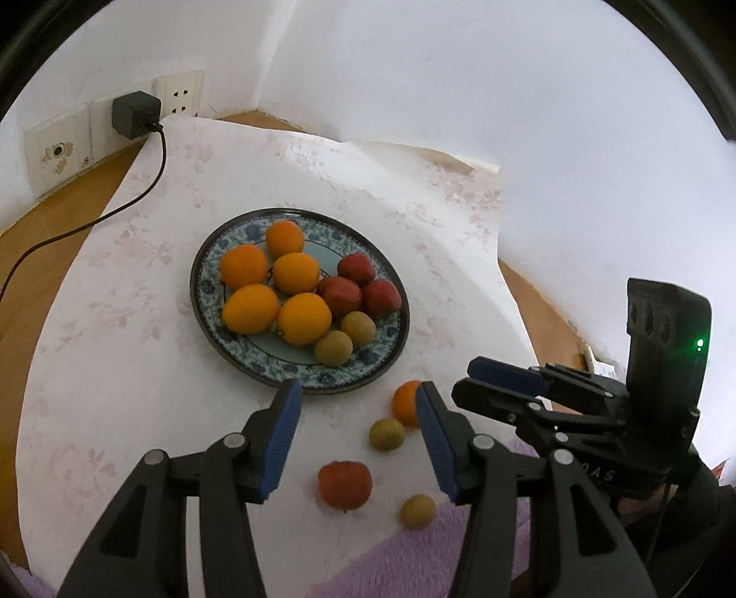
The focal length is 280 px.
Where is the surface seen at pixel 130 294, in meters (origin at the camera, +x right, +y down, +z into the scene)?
(-0.170, -0.015, 0.159)

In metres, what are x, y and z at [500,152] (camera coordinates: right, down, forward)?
(0.208, -0.237, 0.322)

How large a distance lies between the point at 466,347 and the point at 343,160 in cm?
31.3

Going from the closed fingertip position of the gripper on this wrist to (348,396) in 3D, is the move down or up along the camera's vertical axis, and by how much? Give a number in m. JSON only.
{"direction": "down", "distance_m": 0.023}

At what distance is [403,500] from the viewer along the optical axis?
164mm

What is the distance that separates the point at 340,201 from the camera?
0.325 m

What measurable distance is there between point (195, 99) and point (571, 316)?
74.6 cm

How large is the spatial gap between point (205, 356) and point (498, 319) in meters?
0.324

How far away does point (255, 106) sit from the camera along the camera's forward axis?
0.402 m

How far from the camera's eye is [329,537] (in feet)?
0.436

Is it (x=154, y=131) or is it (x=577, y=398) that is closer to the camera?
(x=577, y=398)

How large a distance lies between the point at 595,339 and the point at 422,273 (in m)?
0.449

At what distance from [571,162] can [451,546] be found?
477mm

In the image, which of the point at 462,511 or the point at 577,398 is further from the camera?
the point at 462,511

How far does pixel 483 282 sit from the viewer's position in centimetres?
36.1

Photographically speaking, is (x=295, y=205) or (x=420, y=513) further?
(x=295, y=205)

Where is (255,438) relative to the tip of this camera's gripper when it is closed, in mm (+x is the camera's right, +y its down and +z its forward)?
(-32, 4, -53)

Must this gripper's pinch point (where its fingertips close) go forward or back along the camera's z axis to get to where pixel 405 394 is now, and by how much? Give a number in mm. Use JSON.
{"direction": "forward", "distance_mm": 59}

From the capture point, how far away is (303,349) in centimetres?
19.3

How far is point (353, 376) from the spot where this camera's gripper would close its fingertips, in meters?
0.060

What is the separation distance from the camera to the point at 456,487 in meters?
0.063

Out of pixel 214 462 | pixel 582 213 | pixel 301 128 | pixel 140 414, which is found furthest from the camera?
pixel 301 128

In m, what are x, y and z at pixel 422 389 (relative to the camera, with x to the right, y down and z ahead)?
(0.026, 0.030, 0.110)

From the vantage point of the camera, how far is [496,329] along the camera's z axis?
0.314 m

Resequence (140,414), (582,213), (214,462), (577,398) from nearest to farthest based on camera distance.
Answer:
(214,462)
(140,414)
(577,398)
(582,213)

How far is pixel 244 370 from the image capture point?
0.153 metres

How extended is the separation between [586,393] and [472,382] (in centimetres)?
9.5
